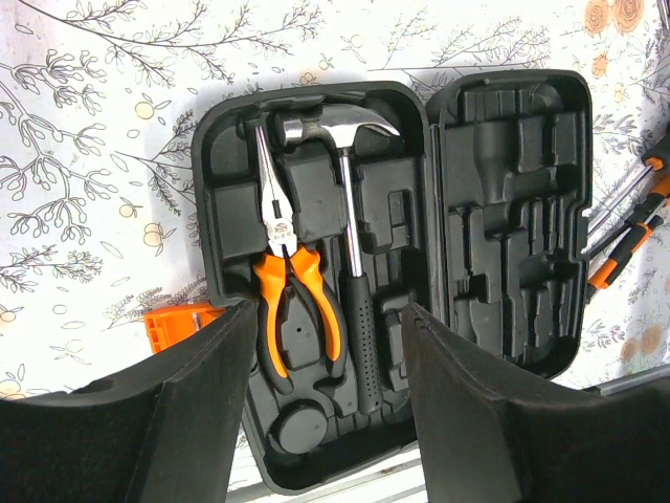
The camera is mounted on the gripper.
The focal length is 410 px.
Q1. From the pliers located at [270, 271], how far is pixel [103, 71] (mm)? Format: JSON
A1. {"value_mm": 134}

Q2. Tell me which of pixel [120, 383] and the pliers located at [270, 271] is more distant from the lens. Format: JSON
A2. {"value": "pliers located at [270, 271]"}

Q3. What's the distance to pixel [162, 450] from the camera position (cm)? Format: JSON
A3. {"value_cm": 7.0}

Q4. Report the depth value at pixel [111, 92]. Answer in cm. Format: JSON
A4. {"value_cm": 20.7}

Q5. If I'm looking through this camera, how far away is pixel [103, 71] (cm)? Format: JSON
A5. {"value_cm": 20.4}

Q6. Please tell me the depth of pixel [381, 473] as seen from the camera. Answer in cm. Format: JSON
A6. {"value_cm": 34.1}

